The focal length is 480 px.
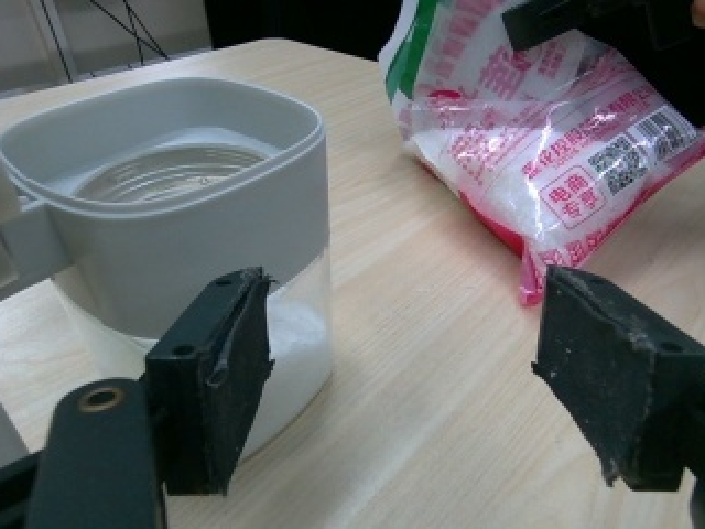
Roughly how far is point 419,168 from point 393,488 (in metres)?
0.227

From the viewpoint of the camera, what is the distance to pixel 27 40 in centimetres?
145.9

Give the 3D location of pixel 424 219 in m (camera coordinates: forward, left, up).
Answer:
(0.281, -0.042, 0.027)

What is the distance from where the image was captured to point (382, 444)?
0.168 metres

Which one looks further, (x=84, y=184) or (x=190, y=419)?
(x=84, y=184)

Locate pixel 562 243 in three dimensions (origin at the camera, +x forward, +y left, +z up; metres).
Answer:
(0.218, -0.097, 0.010)

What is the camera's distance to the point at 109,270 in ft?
0.347

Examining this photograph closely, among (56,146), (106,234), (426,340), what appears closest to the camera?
(106,234)

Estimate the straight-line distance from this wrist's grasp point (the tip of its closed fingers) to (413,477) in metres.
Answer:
0.078

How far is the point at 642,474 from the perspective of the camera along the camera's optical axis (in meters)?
0.071

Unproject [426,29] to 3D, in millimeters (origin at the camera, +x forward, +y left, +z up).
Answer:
(270, -42, 133)

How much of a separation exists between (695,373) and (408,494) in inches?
4.32

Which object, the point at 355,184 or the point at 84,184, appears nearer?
the point at 84,184

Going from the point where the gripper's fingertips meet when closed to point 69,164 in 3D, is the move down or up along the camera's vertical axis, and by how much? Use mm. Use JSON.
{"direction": "up", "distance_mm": 36}

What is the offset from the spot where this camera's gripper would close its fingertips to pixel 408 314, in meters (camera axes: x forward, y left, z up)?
(0.105, -0.012, -0.015)

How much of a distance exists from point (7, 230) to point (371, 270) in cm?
16.6

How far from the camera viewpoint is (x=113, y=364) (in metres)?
0.127

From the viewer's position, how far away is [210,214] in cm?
10.4

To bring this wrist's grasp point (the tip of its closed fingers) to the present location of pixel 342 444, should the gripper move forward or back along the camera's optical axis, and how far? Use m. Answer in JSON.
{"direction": "forward", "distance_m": 0.055}

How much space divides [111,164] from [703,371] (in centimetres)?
15.4

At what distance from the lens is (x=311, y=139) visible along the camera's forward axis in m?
0.121

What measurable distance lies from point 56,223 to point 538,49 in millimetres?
244

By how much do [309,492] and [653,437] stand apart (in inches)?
4.47

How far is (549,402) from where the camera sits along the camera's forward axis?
0.597ft

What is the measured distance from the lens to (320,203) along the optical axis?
0.135 m

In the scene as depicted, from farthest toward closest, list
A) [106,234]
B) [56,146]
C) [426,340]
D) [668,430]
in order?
[426,340] → [56,146] → [106,234] → [668,430]
